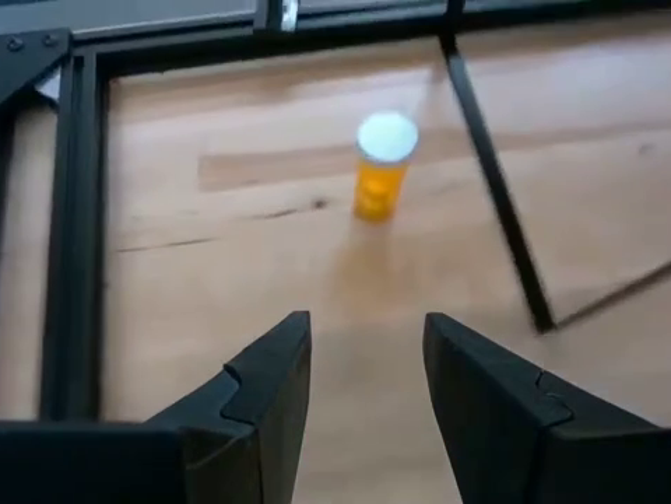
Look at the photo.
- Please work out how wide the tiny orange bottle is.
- 2.1 cm.
